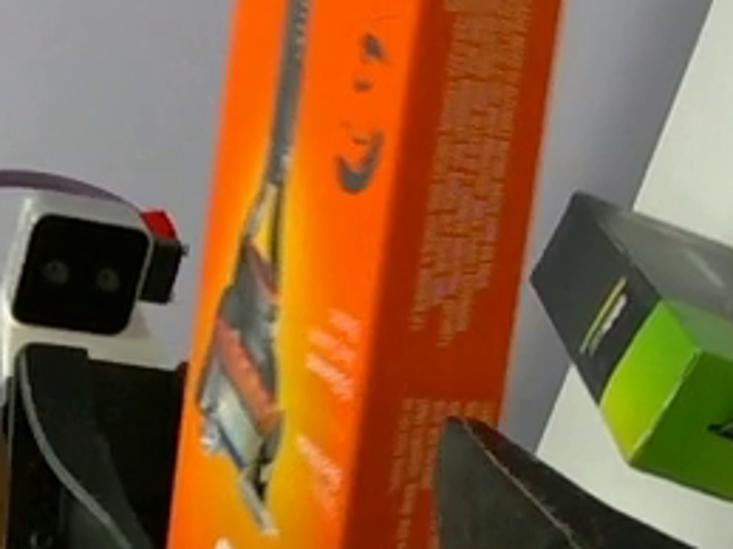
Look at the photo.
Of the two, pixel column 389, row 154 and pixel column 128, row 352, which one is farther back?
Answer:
pixel column 128, row 352
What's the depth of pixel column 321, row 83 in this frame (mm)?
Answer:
193
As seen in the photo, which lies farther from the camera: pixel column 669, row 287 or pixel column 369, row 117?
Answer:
pixel column 669, row 287
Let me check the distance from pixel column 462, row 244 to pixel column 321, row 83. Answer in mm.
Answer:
44
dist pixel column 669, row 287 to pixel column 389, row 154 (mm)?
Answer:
341
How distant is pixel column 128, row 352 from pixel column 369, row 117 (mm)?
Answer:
228
